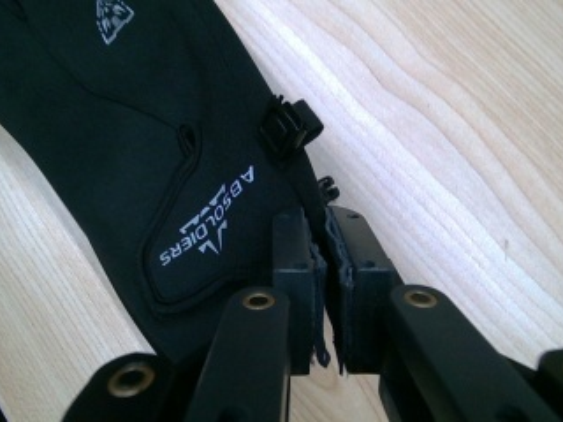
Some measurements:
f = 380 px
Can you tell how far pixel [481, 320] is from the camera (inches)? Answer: 6.7 inches
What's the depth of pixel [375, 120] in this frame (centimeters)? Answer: 18.9 centimeters
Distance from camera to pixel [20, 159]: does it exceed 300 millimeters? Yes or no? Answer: no
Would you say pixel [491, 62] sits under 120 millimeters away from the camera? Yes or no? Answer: no
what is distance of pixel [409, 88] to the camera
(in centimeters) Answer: 19.3 centimeters
